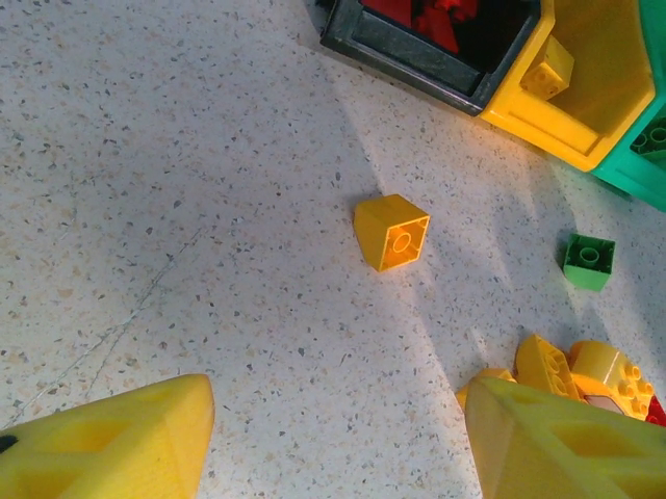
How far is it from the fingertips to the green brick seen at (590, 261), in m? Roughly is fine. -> 0.29 meters
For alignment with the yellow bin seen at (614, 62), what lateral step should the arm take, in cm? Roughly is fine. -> 21 centimeters to the right
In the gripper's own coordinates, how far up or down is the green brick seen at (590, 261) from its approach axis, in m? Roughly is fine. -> 0.08 meters down
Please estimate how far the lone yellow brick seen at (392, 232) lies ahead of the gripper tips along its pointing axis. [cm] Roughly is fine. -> 14 centimeters
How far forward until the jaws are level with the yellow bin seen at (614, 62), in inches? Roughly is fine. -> 11 inches
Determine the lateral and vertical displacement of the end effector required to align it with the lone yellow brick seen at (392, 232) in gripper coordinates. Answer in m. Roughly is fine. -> 0.03 meters to the right and 0.02 meters down
